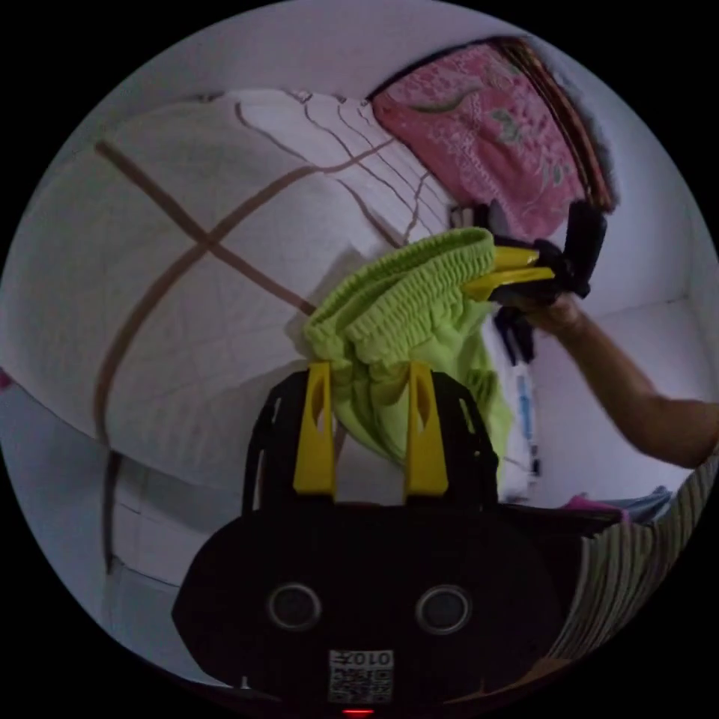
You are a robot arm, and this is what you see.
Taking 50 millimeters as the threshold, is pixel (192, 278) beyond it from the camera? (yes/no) yes
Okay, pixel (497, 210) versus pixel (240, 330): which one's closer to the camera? pixel (240, 330)
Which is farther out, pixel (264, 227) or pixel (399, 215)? pixel (399, 215)
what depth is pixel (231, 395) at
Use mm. 136 millimeters
